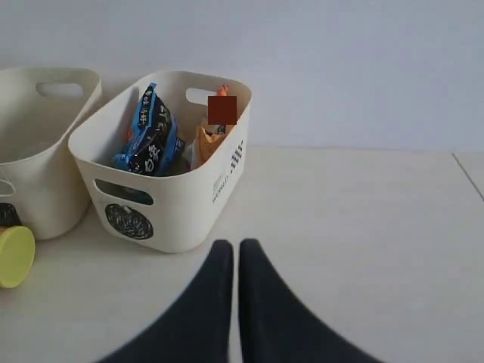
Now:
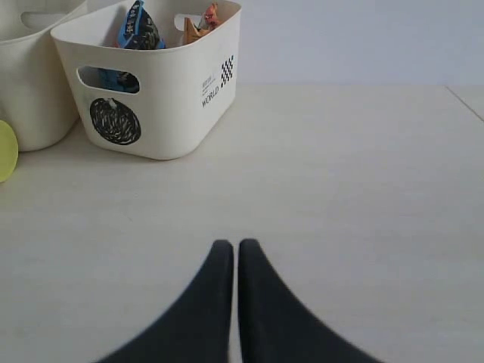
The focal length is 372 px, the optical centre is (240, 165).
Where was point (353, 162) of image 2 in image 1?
[357, 259]
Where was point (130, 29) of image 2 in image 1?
[143, 119]
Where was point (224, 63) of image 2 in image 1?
[234, 152]
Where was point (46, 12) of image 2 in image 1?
[59, 82]
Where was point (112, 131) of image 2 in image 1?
[126, 227]
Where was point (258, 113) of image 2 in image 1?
[266, 187]
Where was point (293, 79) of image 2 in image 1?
[301, 143]
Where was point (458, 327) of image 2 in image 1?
out of view
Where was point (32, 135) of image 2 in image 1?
[49, 229]
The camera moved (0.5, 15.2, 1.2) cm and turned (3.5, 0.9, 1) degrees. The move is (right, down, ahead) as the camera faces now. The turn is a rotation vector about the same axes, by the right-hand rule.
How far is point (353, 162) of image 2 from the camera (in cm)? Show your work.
Match in image 1: (357, 259)
Lens distortion: small
With the camera's turn undone = (357, 259) rotated by (-3.5, -0.9, -1) degrees = (354, 281)
Parallax in y = 281 - 162 = 119 px
Pixels from centre = 281 - 165 = 116 px
Depth = (focal length * move down - pixels from centre * move ahead) / parallax = (372 * 15.2 - 116 * 1.2) / 119 = (5654.4 - 139.2) / 119 = 5515.2 / 119 = 46.3 cm
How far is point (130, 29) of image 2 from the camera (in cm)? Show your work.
Match in image 1: (143, 119)
Lens distortion: small
With the camera's turn undone = (143, 119) rotated by (-3.5, -0.9, -1) degrees = (137, 144)
Parallax in y = 144 - 29 = 115 px
Pixels from centre = 144 - 165 = -21 px
Depth = (focal length * move down - pixels from centre * move ahead) / parallax = (372 * 15.2 - (-21) * 1.2) / 115 = (5654.4 - (-25.2)) / 115 = 5679.6 / 115 = 49.4 cm
